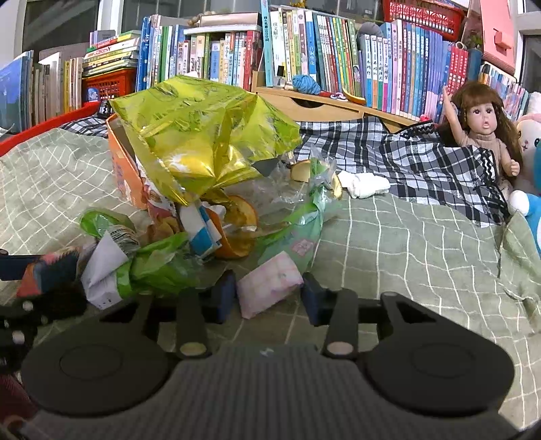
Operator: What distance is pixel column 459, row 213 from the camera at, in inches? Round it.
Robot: About 11 inches.
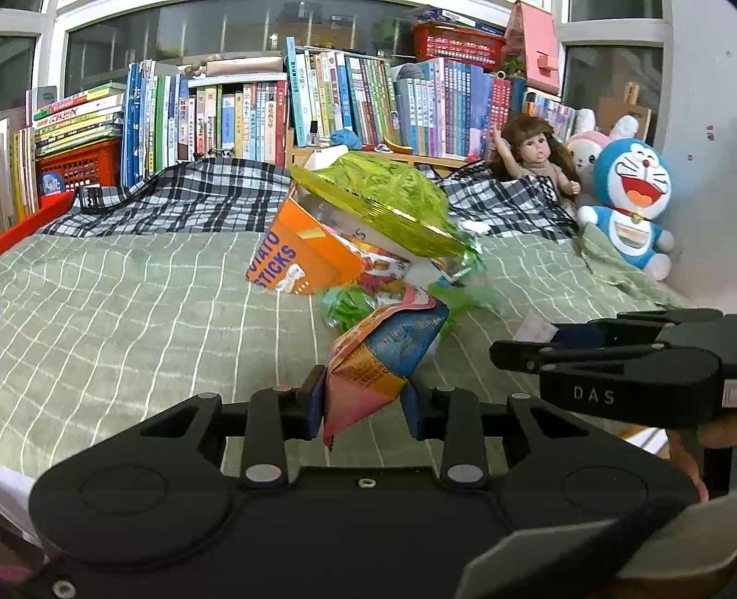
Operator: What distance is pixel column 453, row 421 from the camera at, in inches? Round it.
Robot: About 3 inches.
